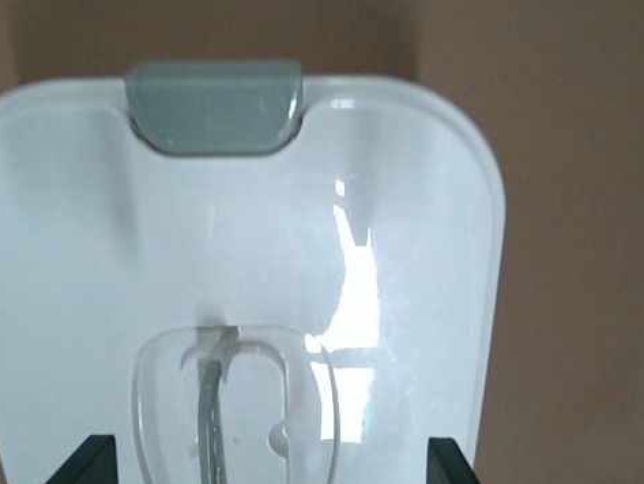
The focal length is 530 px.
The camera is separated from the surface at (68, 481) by 11.9 centimeters.
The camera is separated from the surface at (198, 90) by 19.2 centimeters.
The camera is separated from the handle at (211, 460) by 22.4 centimeters.
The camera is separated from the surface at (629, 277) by 40.1 centimeters.
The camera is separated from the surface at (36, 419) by 23.7 centimeters.
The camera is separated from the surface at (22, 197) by 20.4 centimeters.
